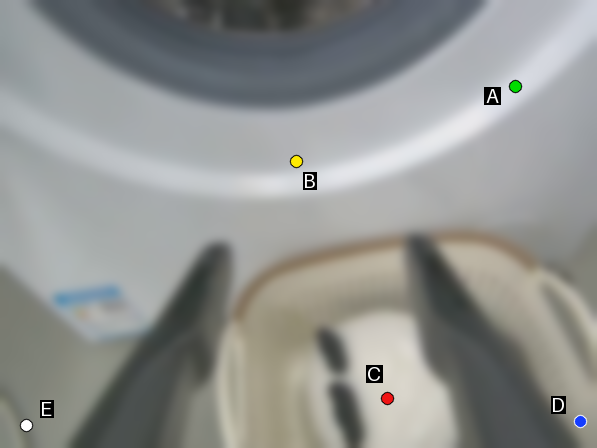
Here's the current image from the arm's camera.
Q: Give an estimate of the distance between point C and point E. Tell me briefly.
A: Close to 43.9 cm.
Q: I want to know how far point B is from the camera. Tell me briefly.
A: Approximately 38.3 cm.
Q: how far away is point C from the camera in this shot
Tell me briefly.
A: Somewhere near 37.7 cm.
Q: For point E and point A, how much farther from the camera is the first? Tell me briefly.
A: 19.7 cm.
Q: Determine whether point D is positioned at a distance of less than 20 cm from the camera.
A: no
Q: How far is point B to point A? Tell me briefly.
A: Around 18.4 cm.
